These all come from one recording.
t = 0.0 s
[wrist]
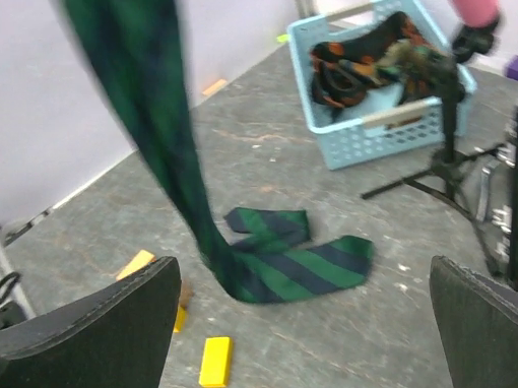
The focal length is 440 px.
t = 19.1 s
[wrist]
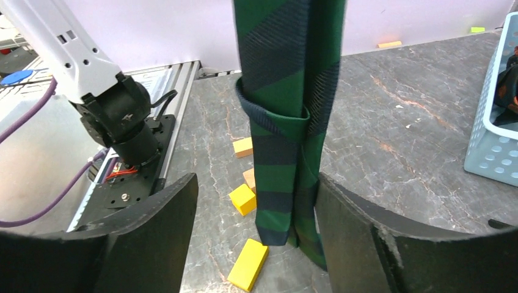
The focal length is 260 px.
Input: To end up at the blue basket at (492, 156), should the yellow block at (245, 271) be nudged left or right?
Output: right
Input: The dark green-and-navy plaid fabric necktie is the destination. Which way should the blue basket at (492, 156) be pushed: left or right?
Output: left
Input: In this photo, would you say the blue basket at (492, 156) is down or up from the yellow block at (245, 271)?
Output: up
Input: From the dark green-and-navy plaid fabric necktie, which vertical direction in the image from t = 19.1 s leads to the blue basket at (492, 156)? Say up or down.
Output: down
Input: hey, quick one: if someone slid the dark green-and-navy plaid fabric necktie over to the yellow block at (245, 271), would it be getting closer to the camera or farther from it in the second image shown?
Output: farther
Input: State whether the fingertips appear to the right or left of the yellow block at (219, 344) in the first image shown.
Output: right
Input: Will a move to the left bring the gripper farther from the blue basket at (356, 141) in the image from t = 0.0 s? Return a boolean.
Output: True
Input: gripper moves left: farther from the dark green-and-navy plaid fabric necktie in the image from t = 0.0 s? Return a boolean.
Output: False
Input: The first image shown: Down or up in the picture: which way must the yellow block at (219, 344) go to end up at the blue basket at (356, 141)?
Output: up
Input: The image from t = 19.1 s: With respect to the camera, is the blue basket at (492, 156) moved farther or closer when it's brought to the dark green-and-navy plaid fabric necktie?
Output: closer
